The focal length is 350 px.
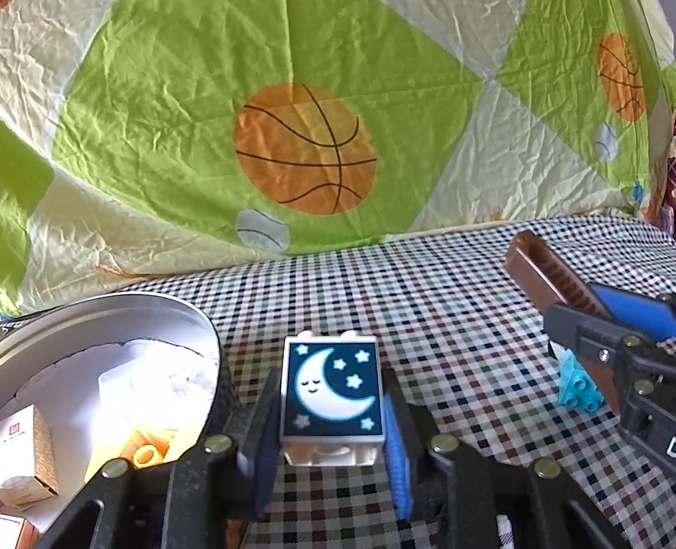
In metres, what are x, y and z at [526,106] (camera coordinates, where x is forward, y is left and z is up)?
(0.377, -0.254, 0.230)

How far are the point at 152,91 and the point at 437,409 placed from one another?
0.390 meters

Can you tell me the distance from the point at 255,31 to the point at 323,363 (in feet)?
1.120

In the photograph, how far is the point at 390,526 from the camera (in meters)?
0.132

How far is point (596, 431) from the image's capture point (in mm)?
154

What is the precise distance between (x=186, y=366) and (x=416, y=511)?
218 millimetres

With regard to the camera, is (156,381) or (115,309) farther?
(115,309)

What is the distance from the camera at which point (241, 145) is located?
1.117 feet

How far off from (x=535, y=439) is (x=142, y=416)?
23.8cm

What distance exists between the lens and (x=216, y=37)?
0.278 meters

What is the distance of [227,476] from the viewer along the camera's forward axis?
6.6 centimetres

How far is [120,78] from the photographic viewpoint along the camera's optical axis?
0.273 meters

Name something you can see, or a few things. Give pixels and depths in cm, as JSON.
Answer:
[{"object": "yellow brick", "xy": [149, 451], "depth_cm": 12.9}, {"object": "comb", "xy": [545, 267], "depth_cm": 14.1}, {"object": "turquoise toy brick", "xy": [580, 392], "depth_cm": 16.9}, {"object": "checked tablecloth", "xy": [454, 301], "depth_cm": 30.7}, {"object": "round metal tin", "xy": [77, 326], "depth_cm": 23.8}, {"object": "basketball-print sheet", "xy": [307, 148], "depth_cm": 35.9}]

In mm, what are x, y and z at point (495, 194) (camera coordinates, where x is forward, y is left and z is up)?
(438, -219, 113)

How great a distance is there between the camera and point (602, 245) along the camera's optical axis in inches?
14.68

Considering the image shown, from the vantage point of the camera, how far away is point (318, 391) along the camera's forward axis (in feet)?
0.330

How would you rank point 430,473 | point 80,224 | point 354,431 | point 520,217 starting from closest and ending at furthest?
point 430,473 → point 354,431 → point 80,224 → point 520,217

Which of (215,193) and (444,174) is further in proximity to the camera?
(444,174)
